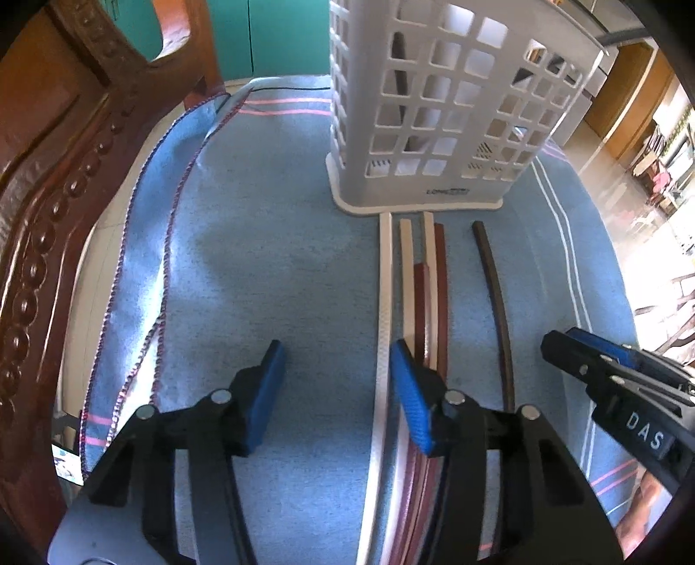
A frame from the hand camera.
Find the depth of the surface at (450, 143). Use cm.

11.8 cm

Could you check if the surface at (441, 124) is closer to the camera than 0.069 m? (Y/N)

N

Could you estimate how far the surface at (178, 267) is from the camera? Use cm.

12.8 cm

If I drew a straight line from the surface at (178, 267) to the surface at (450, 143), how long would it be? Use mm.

161 mm

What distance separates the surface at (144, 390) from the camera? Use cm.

10.0 cm

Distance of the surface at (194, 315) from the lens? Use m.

0.122 m

